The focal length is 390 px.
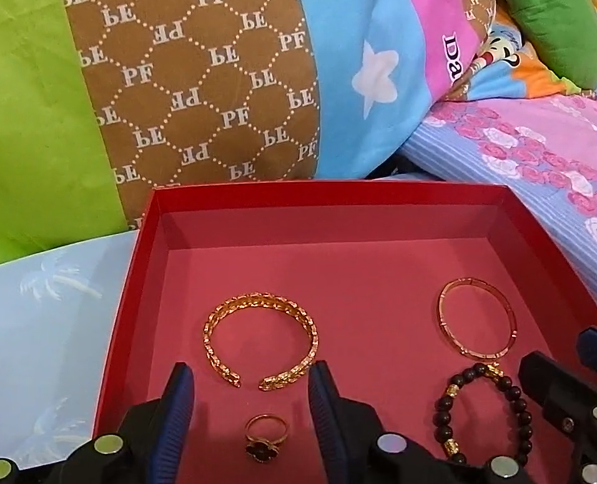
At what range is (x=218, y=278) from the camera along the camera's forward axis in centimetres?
22.7

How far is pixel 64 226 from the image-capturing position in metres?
0.217

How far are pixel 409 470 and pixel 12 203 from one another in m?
0.249

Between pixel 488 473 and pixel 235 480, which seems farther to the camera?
pixel 235 480

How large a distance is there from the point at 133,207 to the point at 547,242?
0.265 meters

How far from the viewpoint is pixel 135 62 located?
0.615ft

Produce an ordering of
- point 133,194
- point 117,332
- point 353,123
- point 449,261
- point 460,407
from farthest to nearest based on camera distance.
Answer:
1. point 353,123
2. point 449,261
3. point 133,194
4. point 460,407
5. point 117,332

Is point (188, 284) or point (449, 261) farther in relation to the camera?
point (449, 261)

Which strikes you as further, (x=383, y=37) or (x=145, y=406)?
(x=383, y=37)

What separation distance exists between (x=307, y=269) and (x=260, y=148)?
0.272 feet

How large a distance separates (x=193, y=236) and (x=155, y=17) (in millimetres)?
138

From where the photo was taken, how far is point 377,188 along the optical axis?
0.769ft

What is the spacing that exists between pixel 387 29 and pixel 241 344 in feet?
0.837

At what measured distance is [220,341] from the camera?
194mm

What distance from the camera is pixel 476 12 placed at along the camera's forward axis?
361 millimetres

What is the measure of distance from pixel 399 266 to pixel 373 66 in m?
0.151

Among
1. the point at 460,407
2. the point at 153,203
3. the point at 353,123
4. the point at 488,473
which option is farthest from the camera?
the point at 353,123

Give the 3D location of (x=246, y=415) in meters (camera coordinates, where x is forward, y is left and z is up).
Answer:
(0.164, 0.023, -0.080)

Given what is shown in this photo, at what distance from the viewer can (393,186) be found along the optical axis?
0.235 meters

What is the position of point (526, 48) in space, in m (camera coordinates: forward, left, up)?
(0.497, -0.386, 0.323)

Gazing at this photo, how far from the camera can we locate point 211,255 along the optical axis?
0.790ft

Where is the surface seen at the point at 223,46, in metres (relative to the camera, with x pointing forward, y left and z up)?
(0.204, 0.041, 0.116)

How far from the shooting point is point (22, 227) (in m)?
0.204
